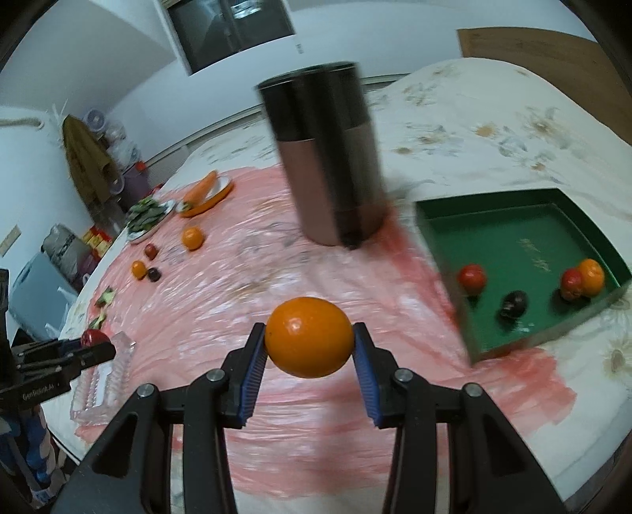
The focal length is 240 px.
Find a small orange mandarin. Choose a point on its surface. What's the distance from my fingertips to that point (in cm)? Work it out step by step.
Where the fingertips would meet: at (311, 332), depth ≈ 12.9 cm
Small orange mandarin: at (308, 332), depth ≈ 9.8 cm
Forward = object depth - fingertip depth = 9.8 - 12.9 = -3.1 cm
Right of the fingertips ≈ -0.1 cm
Down from the fingertips ≈ -0.9 cm
Straight-line distance = √(forward² + right² + down²) = √((-3.1)² + (-0.1)² + (-0.9)²) = 3.2 cm
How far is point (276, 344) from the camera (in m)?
0.102
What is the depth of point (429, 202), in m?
0.294
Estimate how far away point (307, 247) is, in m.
0.345
